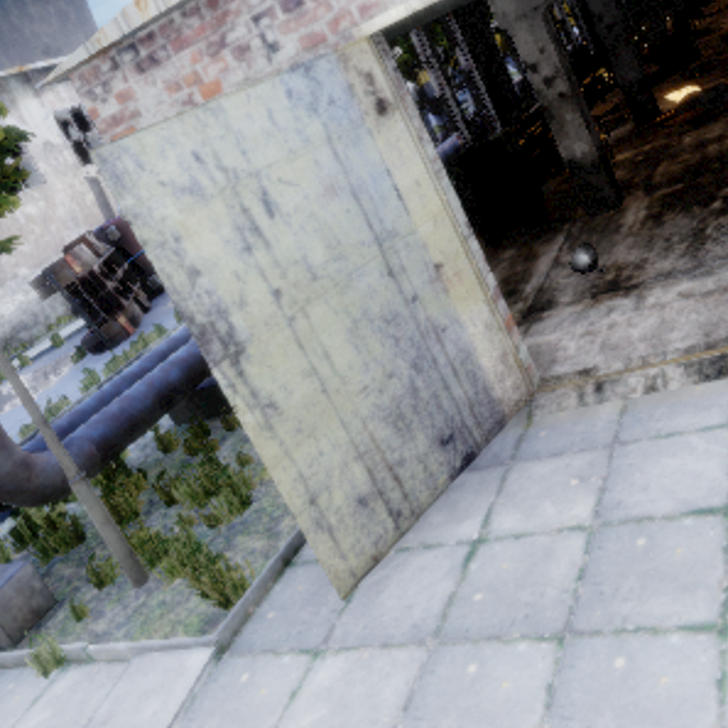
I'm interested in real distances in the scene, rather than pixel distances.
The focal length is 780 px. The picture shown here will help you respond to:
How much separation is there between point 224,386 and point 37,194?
3038cm

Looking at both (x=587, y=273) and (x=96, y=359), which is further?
(x=96, y=359)

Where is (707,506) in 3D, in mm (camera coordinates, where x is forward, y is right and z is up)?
(5492, 2419, -967)

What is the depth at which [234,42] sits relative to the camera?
740 cm

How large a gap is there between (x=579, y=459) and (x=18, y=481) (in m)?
6.16

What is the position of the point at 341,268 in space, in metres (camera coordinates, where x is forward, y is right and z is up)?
(6.52, -0.16, 0.82)

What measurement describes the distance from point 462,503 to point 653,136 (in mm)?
11427

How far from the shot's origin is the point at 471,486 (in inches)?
286

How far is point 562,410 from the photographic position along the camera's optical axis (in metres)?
7.61

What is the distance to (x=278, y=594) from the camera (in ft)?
24.0

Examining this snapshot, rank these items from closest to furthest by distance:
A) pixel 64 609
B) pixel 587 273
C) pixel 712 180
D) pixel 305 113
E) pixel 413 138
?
pixel 305 113
pixel 413 138
pixel 64 609
pixel 587 273
pixel 712 180

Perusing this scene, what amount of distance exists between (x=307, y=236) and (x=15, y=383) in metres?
3.52

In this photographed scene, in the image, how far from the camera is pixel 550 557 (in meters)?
5.89

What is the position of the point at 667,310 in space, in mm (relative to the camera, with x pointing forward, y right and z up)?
(8137, 3280, 595)

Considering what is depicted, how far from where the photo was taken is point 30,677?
8.23m

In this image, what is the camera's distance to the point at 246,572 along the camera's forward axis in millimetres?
7935

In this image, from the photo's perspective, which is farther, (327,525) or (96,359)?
(96,359)

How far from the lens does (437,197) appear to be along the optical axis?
23.5 ft

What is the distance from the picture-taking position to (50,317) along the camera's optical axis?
1276 inches

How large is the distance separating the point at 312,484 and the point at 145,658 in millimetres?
2282

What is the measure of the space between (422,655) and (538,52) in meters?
9.04

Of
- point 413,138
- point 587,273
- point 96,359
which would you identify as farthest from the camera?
point 96,359

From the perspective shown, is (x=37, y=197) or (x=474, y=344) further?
(x=37, y=197)
